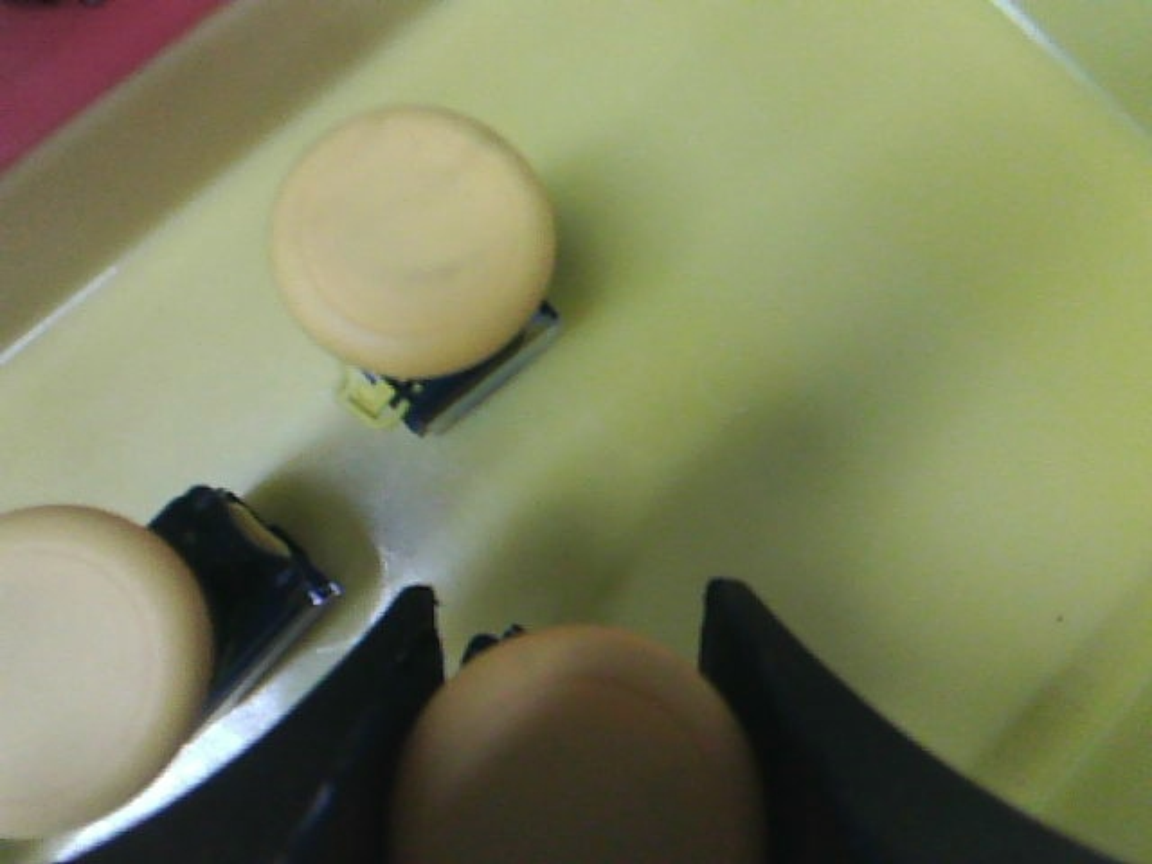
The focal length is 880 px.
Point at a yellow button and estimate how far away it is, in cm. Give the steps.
Location: (414, 229)
Opposite edges: (315, 145), (510, 340)
Size in the image = sqrt((510 - 315)**2 + (340 - 145)**2) = 276 px
Actual size ~ 3.7 cm
Depth = focal length * actual size / size in the image = 880 * 3.7 / 276 = 11.8 cm
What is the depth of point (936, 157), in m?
0.205
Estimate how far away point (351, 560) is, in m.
0.185
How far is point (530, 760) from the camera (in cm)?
8.4
